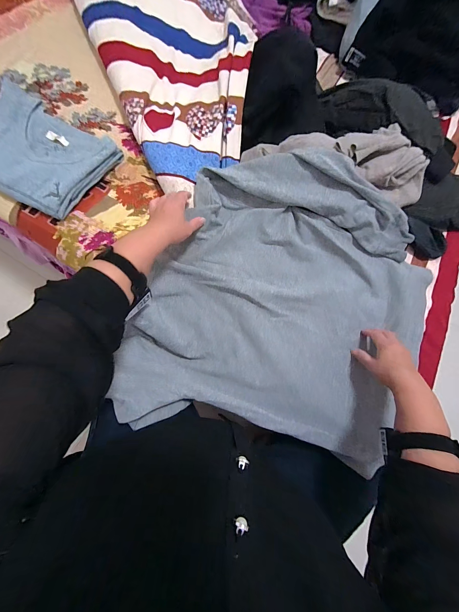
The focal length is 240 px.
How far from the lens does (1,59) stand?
65.9 centimetres

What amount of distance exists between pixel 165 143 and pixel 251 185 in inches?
8.98

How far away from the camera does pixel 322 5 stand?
2.466 ft

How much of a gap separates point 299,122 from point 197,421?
0.668 metres

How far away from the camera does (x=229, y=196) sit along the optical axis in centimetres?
51.8

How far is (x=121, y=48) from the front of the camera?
62.3 cm

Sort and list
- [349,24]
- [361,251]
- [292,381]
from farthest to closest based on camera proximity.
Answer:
[349,24]
[361,251]
[292,381]

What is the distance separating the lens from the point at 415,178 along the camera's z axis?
52.3cm

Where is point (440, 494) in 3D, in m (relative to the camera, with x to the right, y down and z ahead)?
(0.245, 0.218, 0.281)

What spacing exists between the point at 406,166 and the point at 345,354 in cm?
39.0

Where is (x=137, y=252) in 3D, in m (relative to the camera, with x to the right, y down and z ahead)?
(-0.138, -0.081, 0.365)

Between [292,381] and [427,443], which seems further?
[292,381]

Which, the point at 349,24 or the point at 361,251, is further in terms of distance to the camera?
the point at 349,24

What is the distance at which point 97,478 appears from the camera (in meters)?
0.366

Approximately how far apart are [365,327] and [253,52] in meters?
0.658

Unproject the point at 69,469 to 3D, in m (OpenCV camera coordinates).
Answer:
(-0.223, 0.228, 0.338)

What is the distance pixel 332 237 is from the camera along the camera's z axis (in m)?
0.495

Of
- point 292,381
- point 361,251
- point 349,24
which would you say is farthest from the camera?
point 349,24

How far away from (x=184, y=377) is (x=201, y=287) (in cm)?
18.0

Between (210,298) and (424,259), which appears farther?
(424,259)

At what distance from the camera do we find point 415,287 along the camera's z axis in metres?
0.510

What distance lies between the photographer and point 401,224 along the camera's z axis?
49.4cm

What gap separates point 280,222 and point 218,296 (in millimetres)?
201
